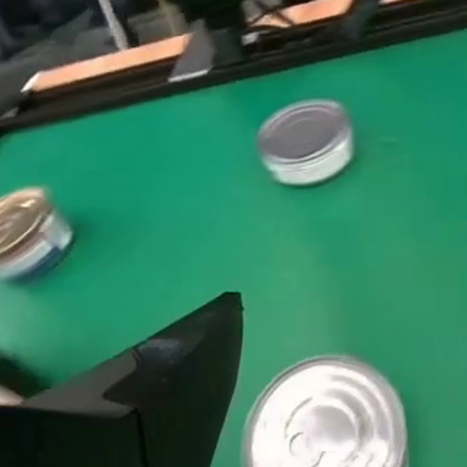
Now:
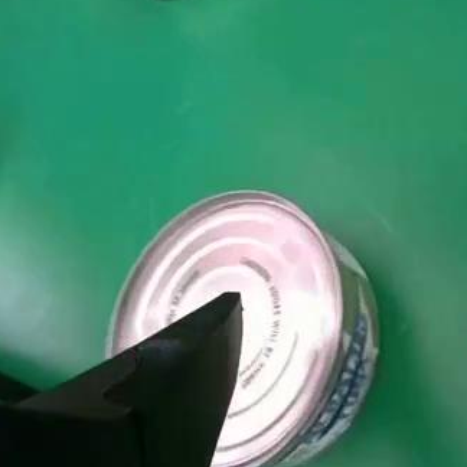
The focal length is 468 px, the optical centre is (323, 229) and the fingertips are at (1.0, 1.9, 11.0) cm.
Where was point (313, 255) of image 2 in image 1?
[387, 410]
